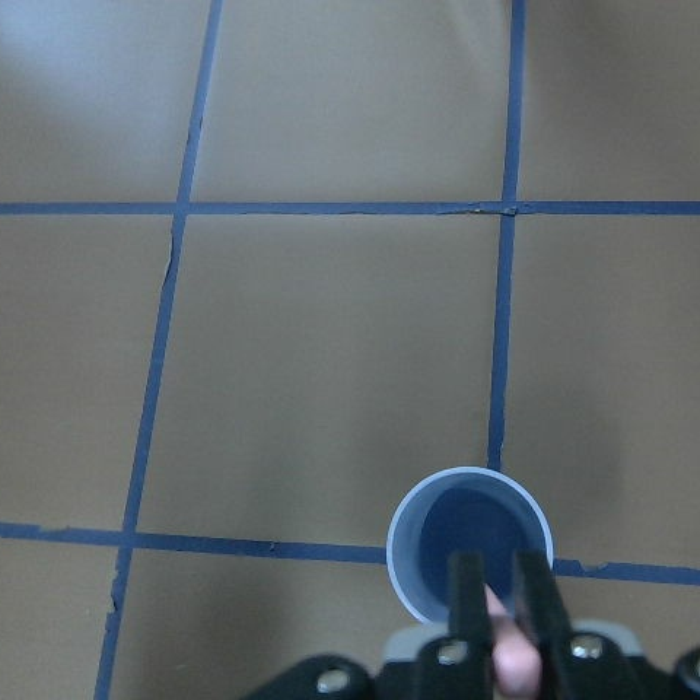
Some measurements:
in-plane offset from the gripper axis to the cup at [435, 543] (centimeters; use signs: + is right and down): (-2.0, 8.1)
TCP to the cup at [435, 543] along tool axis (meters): 0.229
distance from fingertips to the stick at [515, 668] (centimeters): 3.5
